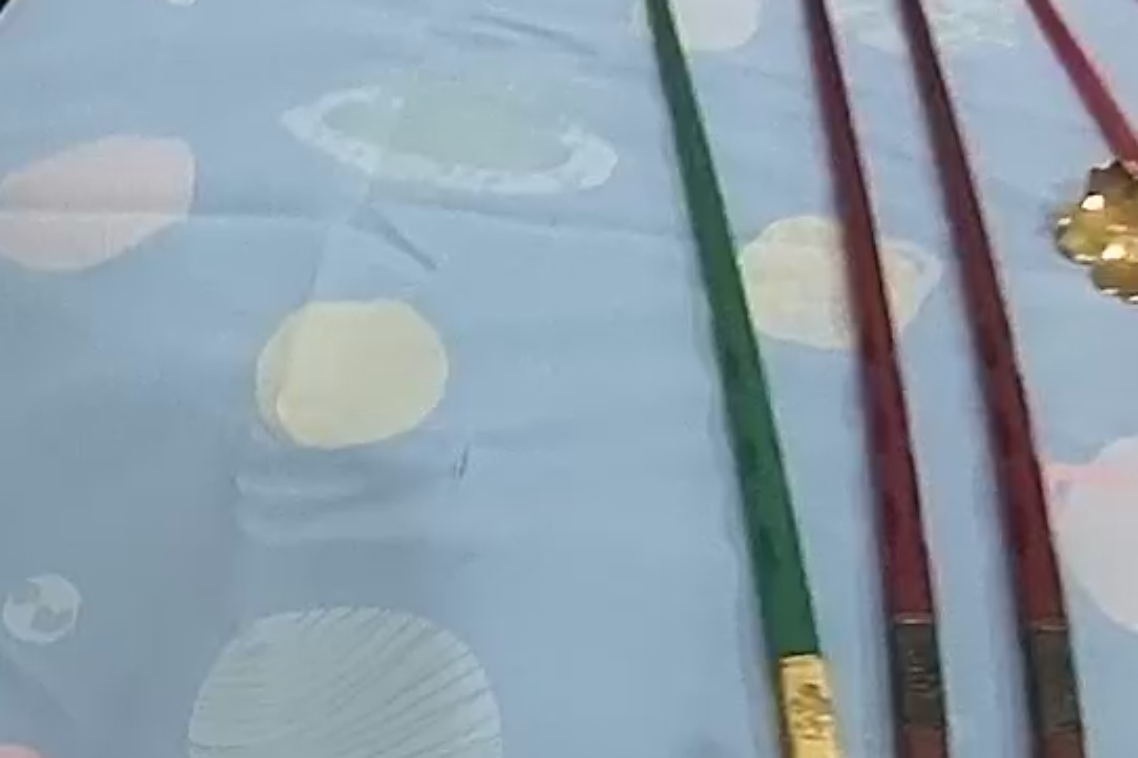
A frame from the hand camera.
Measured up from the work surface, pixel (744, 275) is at 0 inches.
